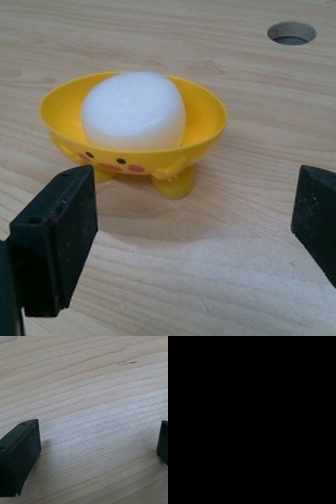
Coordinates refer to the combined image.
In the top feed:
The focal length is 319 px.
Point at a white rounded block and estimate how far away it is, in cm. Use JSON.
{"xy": [133, 110], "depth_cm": 18.7}
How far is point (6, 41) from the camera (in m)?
0.40
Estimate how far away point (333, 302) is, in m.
0.17
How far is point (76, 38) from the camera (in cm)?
38.6
